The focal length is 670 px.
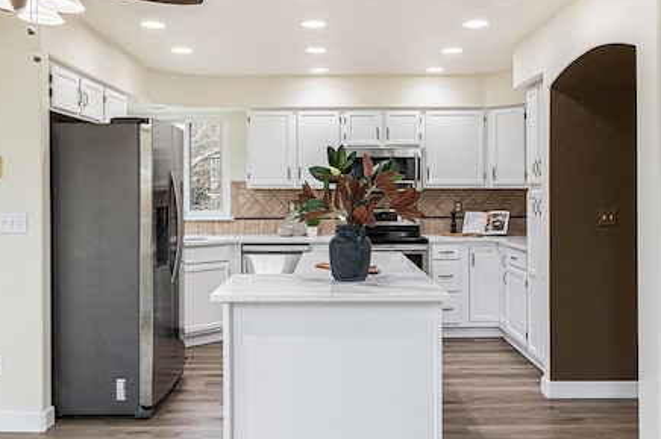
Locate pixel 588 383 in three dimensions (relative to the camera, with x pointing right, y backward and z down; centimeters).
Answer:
(162, -425, 103)

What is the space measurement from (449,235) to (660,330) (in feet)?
11.4

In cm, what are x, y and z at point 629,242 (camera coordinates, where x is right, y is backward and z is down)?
(187, -419, 15)

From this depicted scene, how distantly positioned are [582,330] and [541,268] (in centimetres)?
45

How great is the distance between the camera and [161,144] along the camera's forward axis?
4.06 metres

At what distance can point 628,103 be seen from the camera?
4.20 m

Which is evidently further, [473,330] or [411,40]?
[473,330]

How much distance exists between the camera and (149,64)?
5558 mm

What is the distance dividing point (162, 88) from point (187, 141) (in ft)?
2.24

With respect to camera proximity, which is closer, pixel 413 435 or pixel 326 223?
pixel 413 435

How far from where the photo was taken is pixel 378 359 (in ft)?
9.00

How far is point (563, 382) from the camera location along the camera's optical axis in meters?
4.24

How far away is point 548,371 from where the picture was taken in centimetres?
426

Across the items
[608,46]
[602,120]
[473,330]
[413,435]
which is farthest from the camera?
[473,330]

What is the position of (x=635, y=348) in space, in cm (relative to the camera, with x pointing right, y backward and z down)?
(192, -424, 81)

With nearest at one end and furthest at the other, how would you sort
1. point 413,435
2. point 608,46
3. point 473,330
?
point 413,435 → point 608,46 → point 473,330

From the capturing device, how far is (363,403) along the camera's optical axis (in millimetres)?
2748

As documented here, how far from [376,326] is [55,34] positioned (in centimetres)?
248

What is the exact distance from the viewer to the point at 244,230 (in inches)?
255

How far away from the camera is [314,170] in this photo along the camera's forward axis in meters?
2.89

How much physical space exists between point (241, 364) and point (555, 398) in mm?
2349

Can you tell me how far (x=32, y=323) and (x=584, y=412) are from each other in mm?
3162

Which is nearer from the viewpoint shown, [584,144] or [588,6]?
[588,6]
